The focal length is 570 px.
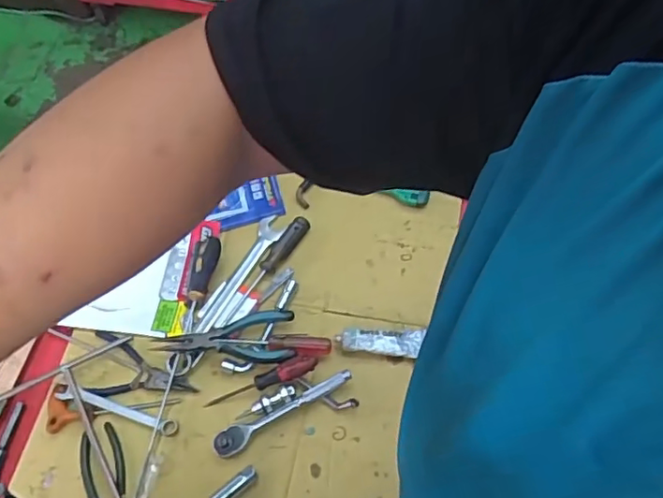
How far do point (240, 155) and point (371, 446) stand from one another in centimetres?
54.3

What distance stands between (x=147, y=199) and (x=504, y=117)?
0.171 metres

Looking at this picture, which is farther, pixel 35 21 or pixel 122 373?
pixel 35 21

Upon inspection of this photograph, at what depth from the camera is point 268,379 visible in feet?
2.514

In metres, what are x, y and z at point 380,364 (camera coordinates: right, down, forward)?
(0.067, 0.159, 0.787)

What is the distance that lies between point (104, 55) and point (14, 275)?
2.061 meters

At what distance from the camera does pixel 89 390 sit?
0.780 meters

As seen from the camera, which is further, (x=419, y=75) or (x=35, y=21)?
(x=35, y=21)

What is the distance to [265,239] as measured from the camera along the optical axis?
865 millimetres

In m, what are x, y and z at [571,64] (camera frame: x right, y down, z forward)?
(0.096, -0.074, 0.229)

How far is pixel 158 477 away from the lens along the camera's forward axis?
72.9 centimetres

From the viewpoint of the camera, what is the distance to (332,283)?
2.779ft

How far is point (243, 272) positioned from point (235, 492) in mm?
303

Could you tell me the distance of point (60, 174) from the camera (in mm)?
256

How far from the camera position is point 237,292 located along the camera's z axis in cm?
83.9

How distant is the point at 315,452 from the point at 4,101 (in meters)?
1.814

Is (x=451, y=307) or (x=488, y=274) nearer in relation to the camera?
(x=488, y=274)

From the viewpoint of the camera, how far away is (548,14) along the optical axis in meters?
0.222

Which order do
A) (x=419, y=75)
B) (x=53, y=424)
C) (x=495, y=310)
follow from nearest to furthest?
(x=419, y=75)
(x=495, y=310)
(x=53, y=424)

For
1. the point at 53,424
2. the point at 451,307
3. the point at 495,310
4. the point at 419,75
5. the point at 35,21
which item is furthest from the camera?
the point at 35,21

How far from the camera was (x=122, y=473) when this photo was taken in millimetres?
732

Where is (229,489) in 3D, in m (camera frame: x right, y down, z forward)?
(-0.126, 0.298, 0.712)

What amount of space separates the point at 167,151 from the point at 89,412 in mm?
616
